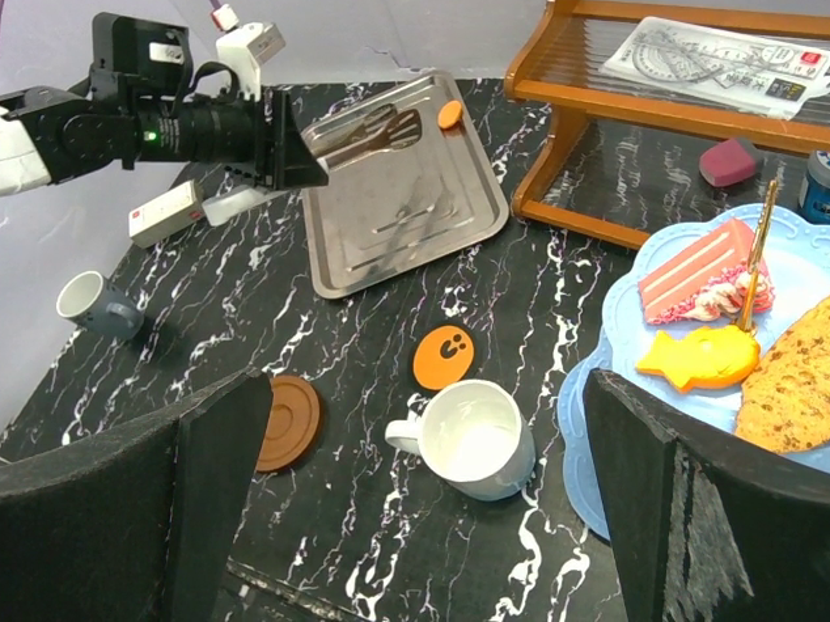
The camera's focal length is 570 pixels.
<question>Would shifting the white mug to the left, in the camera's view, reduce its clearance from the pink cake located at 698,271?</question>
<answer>no</answer>
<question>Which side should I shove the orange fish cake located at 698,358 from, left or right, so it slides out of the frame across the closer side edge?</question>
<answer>left</answer>
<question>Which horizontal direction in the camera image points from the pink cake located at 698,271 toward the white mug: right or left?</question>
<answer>left</answer>
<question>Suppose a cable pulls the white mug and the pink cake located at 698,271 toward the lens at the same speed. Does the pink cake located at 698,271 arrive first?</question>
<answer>yes</answer>
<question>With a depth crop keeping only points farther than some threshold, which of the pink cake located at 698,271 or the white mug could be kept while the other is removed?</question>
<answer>the white mug</answer>
